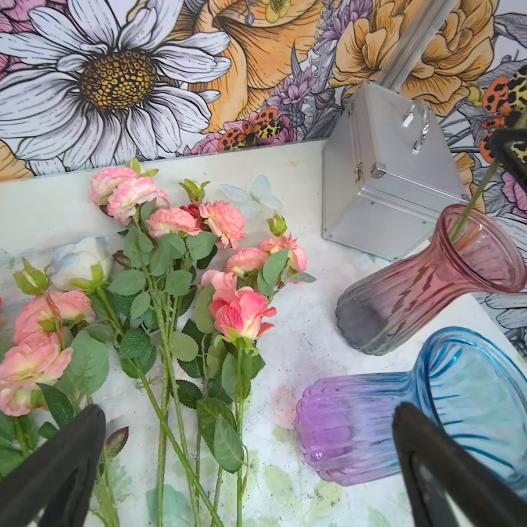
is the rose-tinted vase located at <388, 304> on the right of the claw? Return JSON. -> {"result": true}
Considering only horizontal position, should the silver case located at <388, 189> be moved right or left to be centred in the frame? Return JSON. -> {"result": "left"}
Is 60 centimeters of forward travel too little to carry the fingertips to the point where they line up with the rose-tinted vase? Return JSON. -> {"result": false}
